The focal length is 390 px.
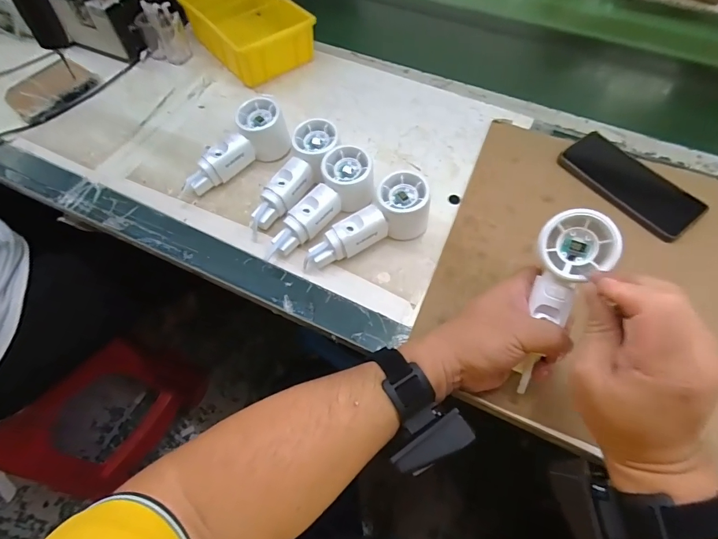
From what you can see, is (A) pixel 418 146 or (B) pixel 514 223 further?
(A) pixel 418 146

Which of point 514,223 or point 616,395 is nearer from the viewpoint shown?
point 616,395

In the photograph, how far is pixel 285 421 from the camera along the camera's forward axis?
0.29m

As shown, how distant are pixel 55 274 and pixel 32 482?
0.69 m

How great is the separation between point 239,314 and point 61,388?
0.49 meters

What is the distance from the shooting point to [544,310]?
13.02 inches

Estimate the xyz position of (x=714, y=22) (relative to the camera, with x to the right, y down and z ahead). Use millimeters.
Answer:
(666, -464, 740)

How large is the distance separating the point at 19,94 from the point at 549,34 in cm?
101.1

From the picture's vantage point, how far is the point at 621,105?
925 mm

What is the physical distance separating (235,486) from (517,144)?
50.3cm

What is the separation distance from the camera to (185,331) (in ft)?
3.84

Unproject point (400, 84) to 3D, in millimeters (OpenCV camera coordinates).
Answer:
(63, -284, 605)

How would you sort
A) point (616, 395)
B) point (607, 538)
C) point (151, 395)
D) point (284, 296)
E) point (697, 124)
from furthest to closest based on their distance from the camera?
point (151, 395) → point (697, 124) → point (284, 296) → point (607, 538) → point (616, 395)

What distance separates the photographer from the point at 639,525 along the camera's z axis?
24.9 centimetres

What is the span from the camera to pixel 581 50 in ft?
2.89

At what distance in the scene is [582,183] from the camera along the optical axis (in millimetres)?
489

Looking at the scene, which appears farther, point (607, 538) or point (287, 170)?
point (287, 170)

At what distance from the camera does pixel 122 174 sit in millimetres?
524

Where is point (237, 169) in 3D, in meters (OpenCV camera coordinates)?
(-0.154, -0.127, 0.500)

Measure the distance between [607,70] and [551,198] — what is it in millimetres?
636

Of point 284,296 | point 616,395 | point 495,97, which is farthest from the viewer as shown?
point 495,97

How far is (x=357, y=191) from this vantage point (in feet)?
1.49

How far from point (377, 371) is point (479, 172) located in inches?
12.21
